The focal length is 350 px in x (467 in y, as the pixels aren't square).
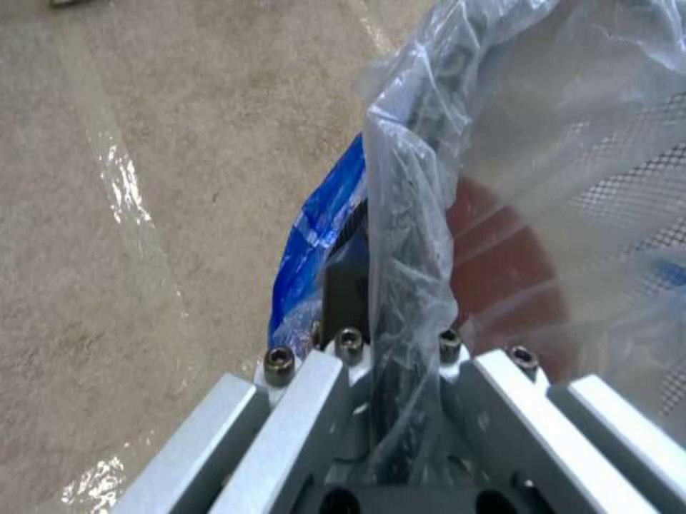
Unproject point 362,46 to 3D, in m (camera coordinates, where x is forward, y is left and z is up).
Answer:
(0.730, -0.038, 0.327)

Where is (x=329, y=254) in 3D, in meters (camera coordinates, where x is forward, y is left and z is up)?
(0.130, 0.006, 0.000)

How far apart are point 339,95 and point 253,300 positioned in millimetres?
349

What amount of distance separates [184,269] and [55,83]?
0.303 metres

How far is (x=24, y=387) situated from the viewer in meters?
0.366

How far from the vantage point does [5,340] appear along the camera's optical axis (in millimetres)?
377

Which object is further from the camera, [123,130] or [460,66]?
[123,130]

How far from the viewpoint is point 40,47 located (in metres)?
0.527

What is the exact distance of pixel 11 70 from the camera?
0.500 meters

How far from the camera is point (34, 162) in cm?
45.8

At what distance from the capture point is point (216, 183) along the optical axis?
51.8 cm

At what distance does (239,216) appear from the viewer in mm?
507

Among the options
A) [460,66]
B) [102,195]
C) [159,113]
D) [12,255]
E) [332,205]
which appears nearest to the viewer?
[460,66]

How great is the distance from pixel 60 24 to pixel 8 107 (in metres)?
0.143

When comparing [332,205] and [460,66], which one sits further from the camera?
[332,205]

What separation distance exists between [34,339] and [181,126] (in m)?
0.285

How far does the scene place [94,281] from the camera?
423mm

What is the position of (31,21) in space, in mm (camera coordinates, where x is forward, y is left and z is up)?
(540, 487, 273)

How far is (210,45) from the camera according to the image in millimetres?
618

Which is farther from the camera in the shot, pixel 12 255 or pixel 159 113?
pixel 159 113

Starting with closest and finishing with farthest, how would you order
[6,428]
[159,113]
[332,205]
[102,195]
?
[332,205], [6,428], [102,195], [159,113]

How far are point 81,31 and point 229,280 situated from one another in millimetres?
411

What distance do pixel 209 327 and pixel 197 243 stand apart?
0.093m
